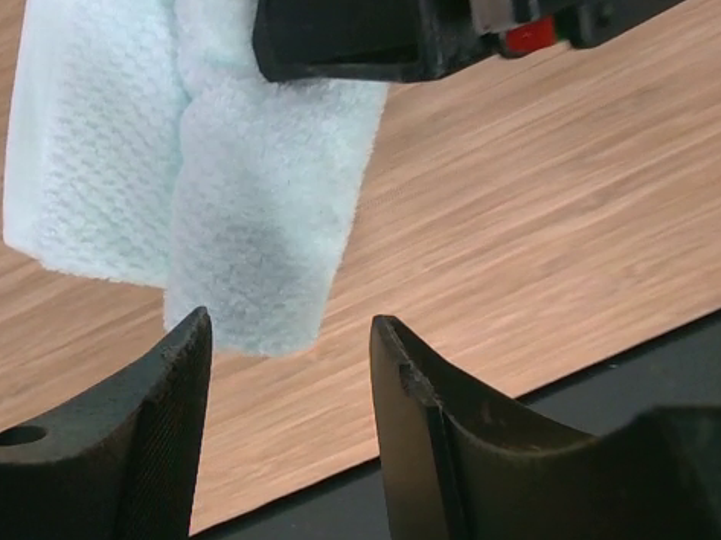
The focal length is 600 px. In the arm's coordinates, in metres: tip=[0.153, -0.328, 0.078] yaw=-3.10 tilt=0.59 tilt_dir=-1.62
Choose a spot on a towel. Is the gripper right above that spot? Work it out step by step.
Towel: pixel (177, 173)
Where the gripper would land: (291, 294)
Error right in the image ≈ -0.034 m
Error up in the image ≈ 0.031 m
Image right, in the arm's axes = (cos(yaw), sin(yaw)) = (cos(-3.10), sin(-3.10)) = (-0.999, -0.042)
Image up, in the arm's axes = (-sin(yaw), cos(yaw)) = (0.042, -0.999)
Move = error right × image right + error up × image up = -0.034 × (-0.999, -0.042) + 0.031 × (0.042, -0.999) = (0.035, -0.030) m
New position = tip + move = (0.153, -0.328) + (0.035, -0.030) = (0.188, -0.358) m
Length of the move = √(0.035² + (-0.030)²) = 0.046 m
Lined up (within 0.02 m)? 0.046 ≥ 0.02, so no
